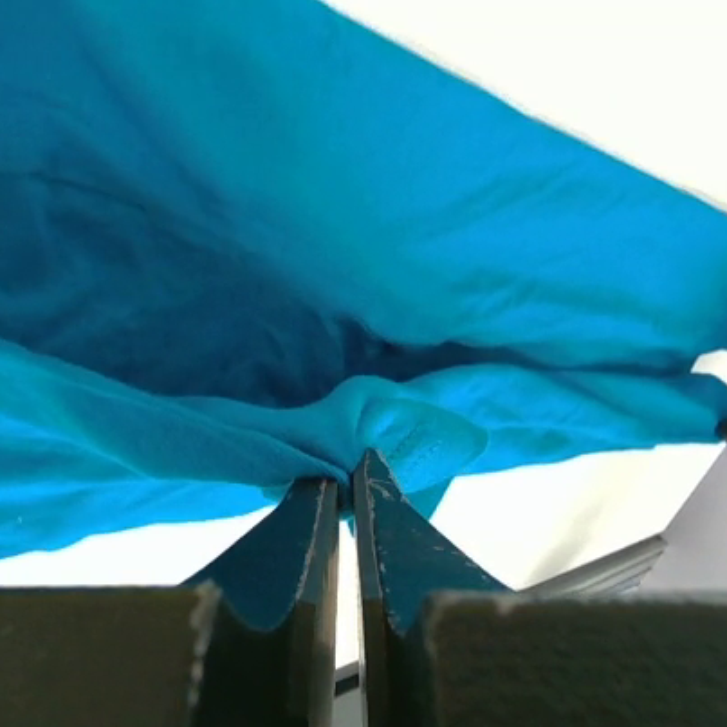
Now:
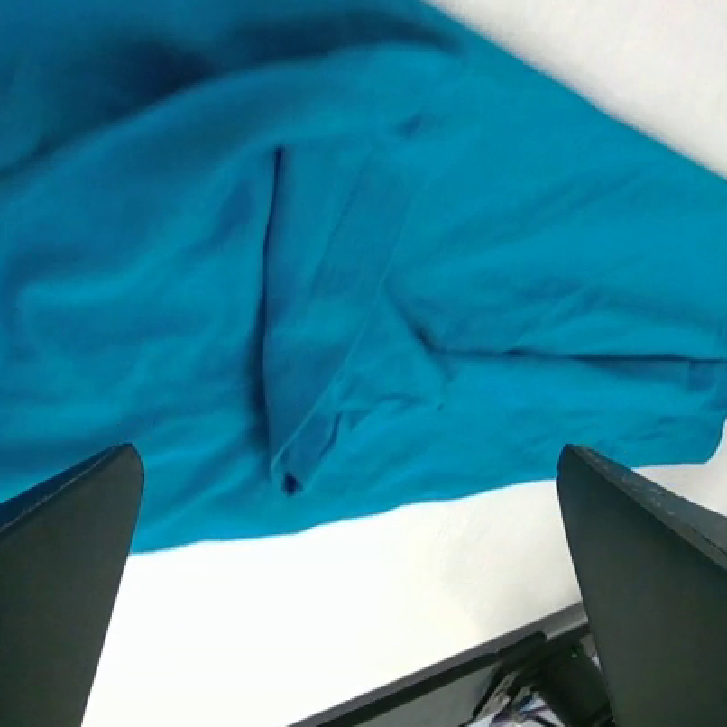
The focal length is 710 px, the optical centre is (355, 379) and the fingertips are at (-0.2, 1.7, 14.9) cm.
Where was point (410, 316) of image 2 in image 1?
[345, 309]
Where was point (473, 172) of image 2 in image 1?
[398, 172]
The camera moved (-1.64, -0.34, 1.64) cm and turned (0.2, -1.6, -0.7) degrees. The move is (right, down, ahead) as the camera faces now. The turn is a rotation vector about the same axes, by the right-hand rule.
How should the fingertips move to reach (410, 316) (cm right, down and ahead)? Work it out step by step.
Match in image 1: (345, 309)
Lens distortion: small
With the camera's turn undone = (345, 309) rotated by (-0.2, 1.6, 0.7) degrees = (366, 312)
Parallax in x = 366 - 410 = -44 px
Pixels from centre = 366 - 355 = 11 px
Depth = (focal length * move right - pixels from centre * move ahead) / parallax = (710 * (-1.64) - 11 * 1.64) / (-44) = (-1164.4 - 18.04) / (-44) = -1182.44 / (-44) = 26.9 cm
Right of the camera = (x - centre x) * depth / focal length = (410 - 355) * 26.9 / 710 = 2.1 cm
Down from the camera = (y - centre y) * depth / focal length = (316 - 379) * 26.9 / 710 = -2.4 cm
From the fingertips = (right, down, depth) - fingertips = (2.1, -2.4, 26.9) - (-0.2, 1.7, 14.9) = (2.3, -4.1, 12.0) cm
Would the fingertips close on that exact spot? no
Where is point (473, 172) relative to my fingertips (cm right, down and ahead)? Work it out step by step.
Match in image 1: (398, 172)
Lens distortion: small
With the camera's turn undone = (398, 172) rotated by (-0.2, 1.6, 0.7) degrees = (420, 175)
Parallax in x = 420 - 473 = -53 px
Pixels from centre = 420 - 355 = 65 px
Depth = (focal length * move right - pixels from centre * move ahead) / parallax = (710 * (-1.64) - 65 * 1.64) / (-53) = (-1164.4 - 106.6) / (-53) = -1271 / (-53) = 24.0 cm
Right of the camera = (x - centre x) * depth / focal length = (473 - 355) * 24.0 / 710 = 4.0 cm
Down from the camera = (y - centre y) * depth / focal length = (172 - 379) * 24.0 / 710 = -7.0 cm
From the fingertips = (right, down, depth) - fingertips = (4.0, -7.0, 24.0) - (-0.2, 1.7, 14.9) = (4.2, -8.7, 9.1) cm
Would the fingertips close on that exact spot? no
